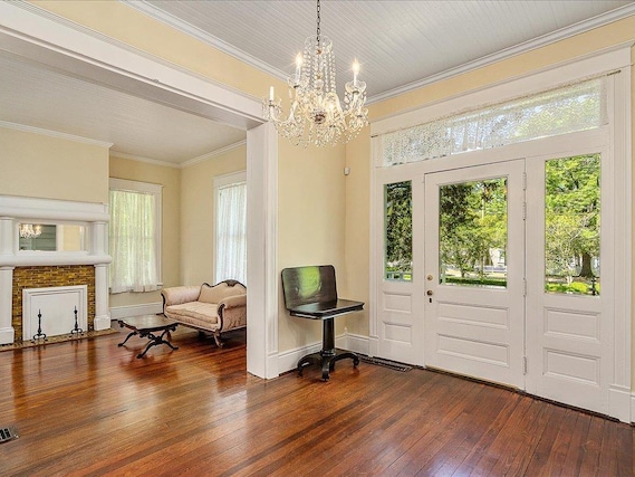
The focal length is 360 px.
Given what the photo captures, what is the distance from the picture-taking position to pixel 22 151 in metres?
5.39

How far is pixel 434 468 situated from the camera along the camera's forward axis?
7.09 ft

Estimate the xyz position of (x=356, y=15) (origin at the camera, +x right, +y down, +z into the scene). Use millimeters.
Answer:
(310, -1754, 2805)

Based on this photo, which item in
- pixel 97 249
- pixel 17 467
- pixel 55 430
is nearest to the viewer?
pixel 17 467

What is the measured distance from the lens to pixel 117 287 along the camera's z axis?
6.80 m

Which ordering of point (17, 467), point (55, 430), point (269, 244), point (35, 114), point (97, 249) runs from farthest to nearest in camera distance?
point (97, 249), point (35, 114), point (269, 244), point (55, 430), point (17, 467)

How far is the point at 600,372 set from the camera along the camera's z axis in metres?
2.80

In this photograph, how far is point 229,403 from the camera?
313 cm

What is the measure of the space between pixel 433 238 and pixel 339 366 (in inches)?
69.7

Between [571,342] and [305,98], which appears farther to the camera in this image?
[571,342]

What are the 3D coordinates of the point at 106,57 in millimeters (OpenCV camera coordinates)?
(-1479, -1272, 2593)

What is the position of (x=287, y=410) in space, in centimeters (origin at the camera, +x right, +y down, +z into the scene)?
(-24, 142, 297)

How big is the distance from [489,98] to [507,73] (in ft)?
0.86

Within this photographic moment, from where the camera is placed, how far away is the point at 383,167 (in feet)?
14.0

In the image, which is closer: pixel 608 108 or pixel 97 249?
pixel 608 108

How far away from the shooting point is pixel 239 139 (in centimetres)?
600

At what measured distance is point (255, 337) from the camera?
3839 mm

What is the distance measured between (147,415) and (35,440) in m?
0.70

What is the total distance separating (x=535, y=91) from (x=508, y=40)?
20.0 inches

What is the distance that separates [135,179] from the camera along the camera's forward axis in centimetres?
705

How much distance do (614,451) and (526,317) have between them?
3.74 feet

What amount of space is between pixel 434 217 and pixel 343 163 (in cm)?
141

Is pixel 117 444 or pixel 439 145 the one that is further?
pixel 439 145
